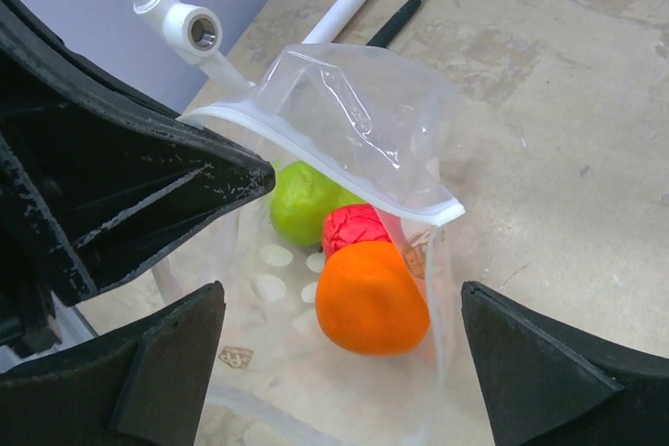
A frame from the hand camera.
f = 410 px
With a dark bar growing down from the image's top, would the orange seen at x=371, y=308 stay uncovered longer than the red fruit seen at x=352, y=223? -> Yes
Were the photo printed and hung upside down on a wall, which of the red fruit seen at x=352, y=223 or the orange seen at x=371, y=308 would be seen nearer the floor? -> The red fruit
